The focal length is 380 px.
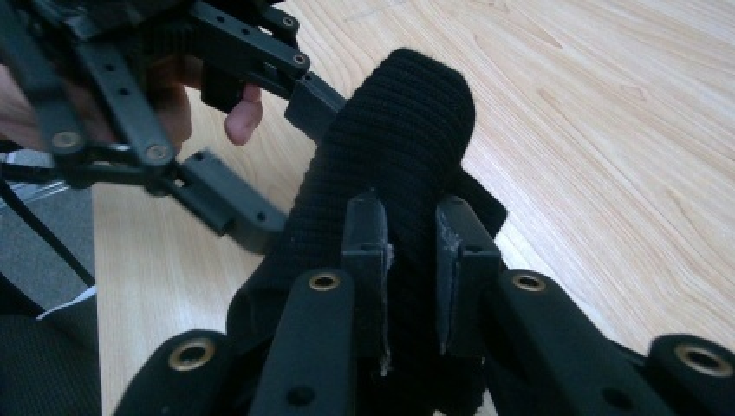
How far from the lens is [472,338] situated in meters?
0.08

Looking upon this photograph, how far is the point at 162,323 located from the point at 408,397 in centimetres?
18.9

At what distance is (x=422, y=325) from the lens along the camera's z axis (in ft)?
0.28

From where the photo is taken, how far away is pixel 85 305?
0.27 meters

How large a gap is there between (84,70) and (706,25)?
453 millimetres

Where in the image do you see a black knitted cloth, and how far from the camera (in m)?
(399, 148), 0.085 m

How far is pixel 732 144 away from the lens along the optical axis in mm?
253

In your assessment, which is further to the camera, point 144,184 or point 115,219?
point 115,219

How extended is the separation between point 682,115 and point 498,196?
15.7 centimetres

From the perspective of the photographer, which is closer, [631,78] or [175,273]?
[175,273]

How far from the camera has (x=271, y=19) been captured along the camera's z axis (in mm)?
161

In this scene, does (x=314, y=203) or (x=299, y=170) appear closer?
(x=314, y=203)

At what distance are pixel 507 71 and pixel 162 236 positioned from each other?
297 mm

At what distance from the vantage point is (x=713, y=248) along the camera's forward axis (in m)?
0.21

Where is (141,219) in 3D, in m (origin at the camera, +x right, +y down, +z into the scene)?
(-0.160, 0.008, 0.266)

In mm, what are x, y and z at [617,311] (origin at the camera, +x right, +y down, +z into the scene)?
(134, 55, 199)

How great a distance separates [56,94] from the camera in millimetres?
108

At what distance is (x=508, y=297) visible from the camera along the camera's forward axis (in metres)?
0.07
